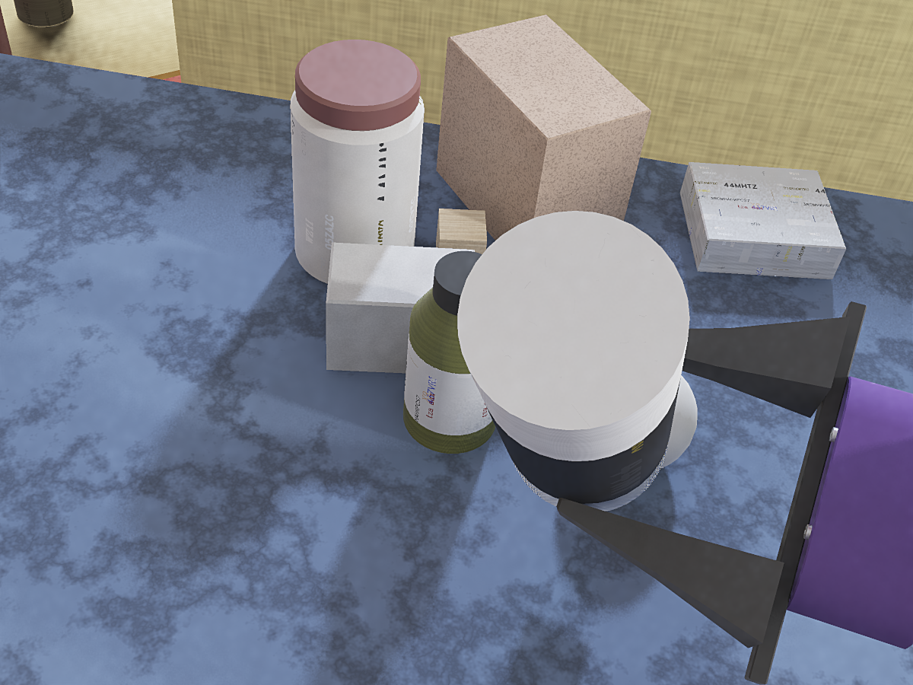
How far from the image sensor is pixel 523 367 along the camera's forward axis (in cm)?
28.3

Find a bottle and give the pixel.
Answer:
(577, 353)

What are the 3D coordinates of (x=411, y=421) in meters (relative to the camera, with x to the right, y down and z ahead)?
(-0.022, 0.039, 0.551)

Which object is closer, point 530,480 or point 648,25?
point 530,480

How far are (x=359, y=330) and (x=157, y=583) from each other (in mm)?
158

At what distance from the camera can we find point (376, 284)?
557 millimetres

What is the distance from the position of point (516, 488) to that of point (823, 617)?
8.10 inches

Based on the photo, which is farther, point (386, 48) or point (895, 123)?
point (895, 123)

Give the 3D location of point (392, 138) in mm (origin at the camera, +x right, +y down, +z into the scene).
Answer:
(-32, -103, 553)

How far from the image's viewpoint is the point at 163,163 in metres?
0.69

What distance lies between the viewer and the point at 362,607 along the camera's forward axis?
49.0 cm

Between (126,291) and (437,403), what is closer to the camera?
(437,403)

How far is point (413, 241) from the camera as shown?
2.071 feet

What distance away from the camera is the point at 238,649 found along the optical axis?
1.547 feet

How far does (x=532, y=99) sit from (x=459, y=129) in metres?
0.07

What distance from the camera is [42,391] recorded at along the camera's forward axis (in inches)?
22.01

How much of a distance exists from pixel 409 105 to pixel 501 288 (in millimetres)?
284

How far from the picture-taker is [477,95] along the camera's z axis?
0.63 metres
